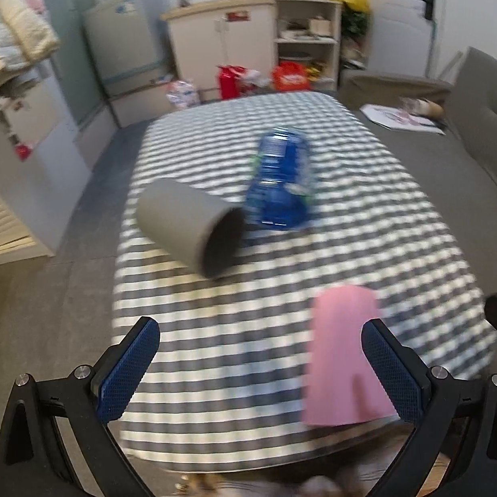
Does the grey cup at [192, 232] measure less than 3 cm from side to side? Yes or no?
No
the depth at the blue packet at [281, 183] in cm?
Around 20.8 cm
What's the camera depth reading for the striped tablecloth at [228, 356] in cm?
Around 19.3 cm
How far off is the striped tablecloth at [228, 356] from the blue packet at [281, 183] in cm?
Around 15.4 cm
